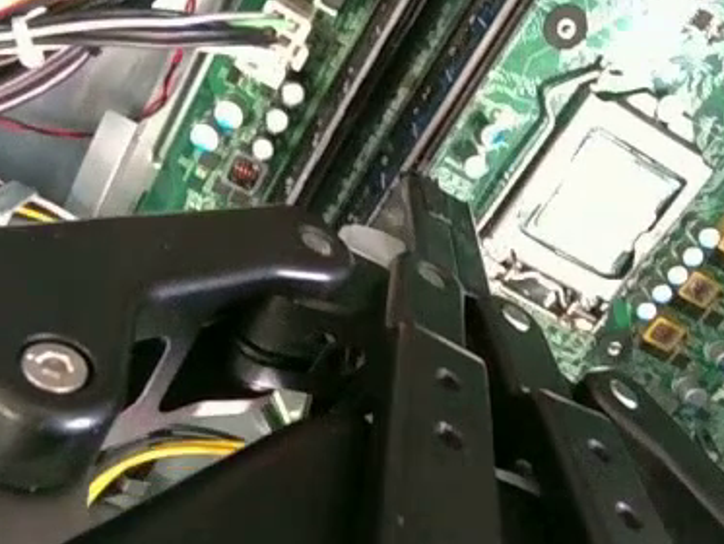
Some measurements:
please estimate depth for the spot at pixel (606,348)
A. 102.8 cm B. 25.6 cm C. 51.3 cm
B.
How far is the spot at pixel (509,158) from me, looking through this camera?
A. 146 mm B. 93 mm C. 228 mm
C.
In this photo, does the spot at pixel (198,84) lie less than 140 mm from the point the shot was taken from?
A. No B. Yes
A.
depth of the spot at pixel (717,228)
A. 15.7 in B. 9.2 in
B.
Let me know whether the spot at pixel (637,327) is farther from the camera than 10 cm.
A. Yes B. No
A.
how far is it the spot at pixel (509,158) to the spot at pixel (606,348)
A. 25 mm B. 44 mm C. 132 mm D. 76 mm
D.
